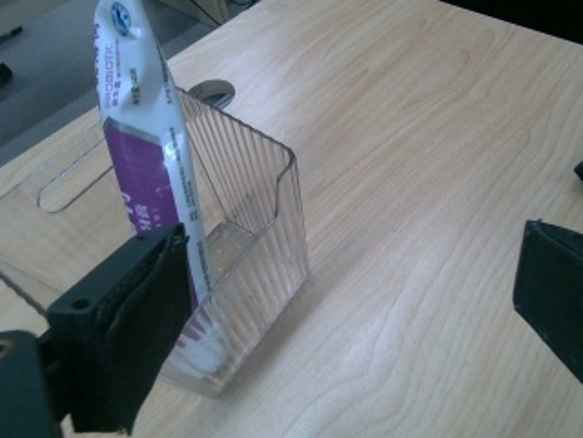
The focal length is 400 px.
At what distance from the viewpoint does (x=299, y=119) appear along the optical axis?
0.337m

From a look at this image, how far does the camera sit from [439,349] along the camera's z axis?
219 millimetres

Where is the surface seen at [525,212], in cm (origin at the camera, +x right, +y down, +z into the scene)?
(15.7, -0.4, 25.6)

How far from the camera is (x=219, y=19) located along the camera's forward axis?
1.571 meters

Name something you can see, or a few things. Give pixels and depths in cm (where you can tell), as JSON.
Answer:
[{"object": "clear plastic box", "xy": [245, 183]}, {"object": "white-and-purple sachet", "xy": [144, 137], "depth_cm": 18.4}]

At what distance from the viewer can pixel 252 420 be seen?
21.5cm

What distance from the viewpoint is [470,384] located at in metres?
0.207

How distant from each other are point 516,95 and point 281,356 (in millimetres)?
277

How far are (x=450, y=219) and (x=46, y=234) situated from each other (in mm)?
233

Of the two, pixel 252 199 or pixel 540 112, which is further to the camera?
pixel 540 112

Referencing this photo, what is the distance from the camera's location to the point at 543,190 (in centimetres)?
26.3

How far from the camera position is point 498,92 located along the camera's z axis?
32.0 cm

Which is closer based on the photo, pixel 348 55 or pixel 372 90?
pixel 372 90

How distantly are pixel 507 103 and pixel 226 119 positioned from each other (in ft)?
0.808

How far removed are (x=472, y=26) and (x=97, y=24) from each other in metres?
0.344

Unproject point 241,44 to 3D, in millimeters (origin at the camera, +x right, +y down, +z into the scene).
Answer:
(-51, -181, 414)

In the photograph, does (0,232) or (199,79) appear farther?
(199,79)

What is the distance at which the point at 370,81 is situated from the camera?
351mm
